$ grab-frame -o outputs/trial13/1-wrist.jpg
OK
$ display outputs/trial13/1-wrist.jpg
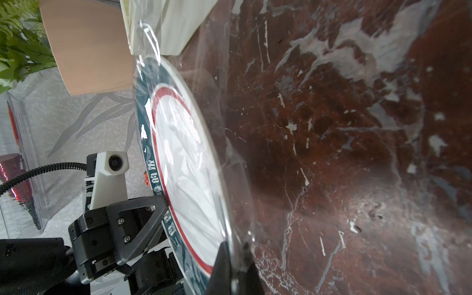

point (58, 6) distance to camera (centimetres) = 31.5
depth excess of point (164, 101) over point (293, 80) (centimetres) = 2.3
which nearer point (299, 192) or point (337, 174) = point (337, 174)
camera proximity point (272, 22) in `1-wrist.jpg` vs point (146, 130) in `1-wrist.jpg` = point (272, 22) in `1-wrist.jpg`
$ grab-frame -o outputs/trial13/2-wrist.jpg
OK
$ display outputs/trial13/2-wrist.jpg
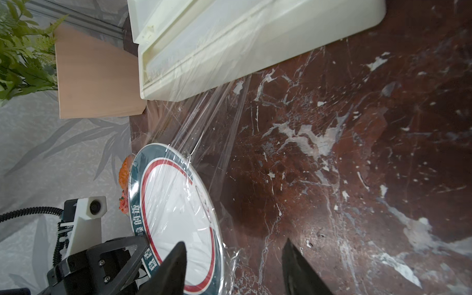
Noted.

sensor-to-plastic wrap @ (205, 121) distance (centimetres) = 31.5
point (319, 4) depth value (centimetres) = 11.2
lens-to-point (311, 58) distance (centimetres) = 18.5
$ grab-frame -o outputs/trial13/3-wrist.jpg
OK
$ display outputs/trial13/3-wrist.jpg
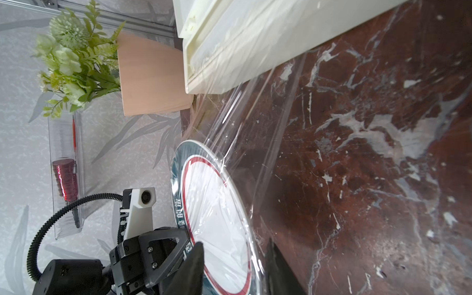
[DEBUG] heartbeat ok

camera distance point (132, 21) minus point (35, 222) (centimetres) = 11.9
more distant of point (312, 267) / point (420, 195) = point (312, 267)
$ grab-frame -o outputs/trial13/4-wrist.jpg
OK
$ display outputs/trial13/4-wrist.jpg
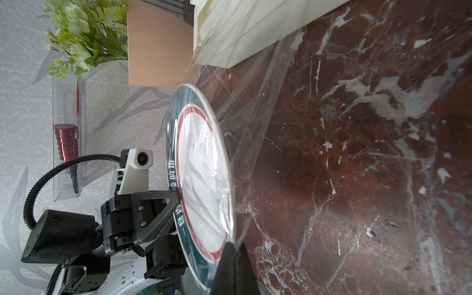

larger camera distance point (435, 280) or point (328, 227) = point (328, 227)
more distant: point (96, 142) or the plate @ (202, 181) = point (96, 142)
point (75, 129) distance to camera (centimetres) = 50.4
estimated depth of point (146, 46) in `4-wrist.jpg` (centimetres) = 40.3
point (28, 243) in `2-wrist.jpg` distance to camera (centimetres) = 49.7
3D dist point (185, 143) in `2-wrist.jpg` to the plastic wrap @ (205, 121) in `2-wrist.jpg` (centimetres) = 8.1
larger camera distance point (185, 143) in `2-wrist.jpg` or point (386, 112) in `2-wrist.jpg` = point (185, 143) in `2-wrist.jpg`
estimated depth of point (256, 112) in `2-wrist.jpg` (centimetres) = 23.7
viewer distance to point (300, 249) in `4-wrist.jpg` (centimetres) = 22.0
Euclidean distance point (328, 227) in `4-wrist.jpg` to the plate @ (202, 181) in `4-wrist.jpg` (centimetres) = 14.2
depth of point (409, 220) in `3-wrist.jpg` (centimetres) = 13.1
